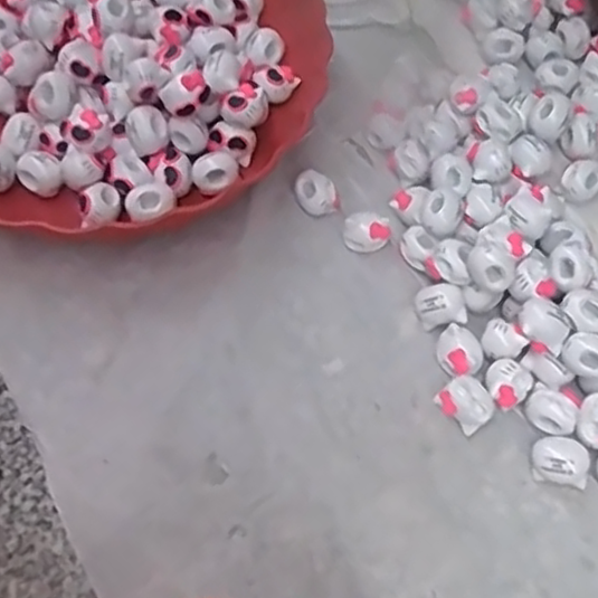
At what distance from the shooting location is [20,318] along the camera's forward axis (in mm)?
388

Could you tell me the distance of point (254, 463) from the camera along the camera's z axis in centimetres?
35.5

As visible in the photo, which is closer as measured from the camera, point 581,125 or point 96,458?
point 96,458

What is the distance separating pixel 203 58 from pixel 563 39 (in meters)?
0.217

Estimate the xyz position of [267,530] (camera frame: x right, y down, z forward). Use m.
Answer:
(-0.014, 0.106, 0.346)

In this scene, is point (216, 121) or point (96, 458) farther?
point (216, 121)

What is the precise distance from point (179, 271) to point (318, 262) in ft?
0.244

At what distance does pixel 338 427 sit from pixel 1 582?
0.163 m

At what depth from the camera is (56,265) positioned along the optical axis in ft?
1.309

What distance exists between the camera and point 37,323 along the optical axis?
0.388 metres

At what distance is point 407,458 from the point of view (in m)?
0.360

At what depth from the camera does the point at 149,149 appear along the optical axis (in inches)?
16.04

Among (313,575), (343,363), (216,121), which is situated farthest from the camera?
(216,121)

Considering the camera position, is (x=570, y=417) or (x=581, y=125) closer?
(x=570, y=417)

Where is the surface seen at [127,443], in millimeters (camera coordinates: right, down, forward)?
(-79, 67, 354)

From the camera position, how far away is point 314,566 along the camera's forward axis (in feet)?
1.120

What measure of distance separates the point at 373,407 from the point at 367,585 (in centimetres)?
8.1

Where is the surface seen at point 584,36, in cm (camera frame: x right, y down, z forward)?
(17.4, -16.0, 43.4)

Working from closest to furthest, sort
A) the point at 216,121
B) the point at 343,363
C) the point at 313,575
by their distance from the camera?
the point at 313,575 < the point at 343,363 < the point at 216,121

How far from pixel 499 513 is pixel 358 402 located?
8.4 centimetres

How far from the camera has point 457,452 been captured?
1.185 feet

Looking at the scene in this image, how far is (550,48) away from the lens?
0.431 metres

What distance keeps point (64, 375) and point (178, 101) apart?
0.154 metres
